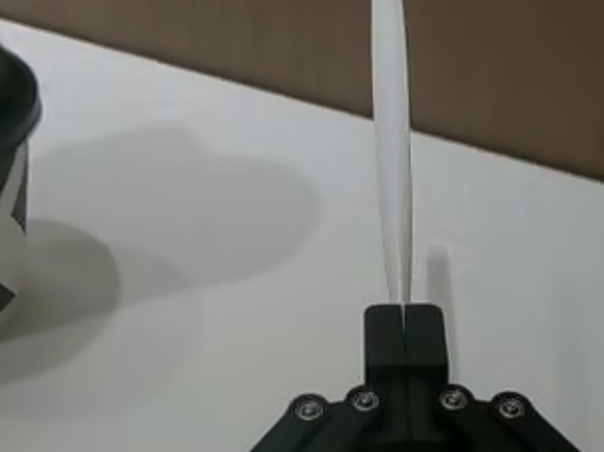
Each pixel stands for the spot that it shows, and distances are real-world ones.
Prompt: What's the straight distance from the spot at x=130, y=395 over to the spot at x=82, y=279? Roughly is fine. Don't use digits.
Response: Fifty-six millimetres

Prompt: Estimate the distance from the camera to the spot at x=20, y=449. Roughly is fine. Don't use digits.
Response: Two hundred forty-eight millimetres

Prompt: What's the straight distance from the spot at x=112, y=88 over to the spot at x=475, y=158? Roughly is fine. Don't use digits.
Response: One hundred eighty-three millimetres

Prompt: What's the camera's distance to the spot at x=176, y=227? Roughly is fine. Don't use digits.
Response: Three hundred twenty-two millimetres

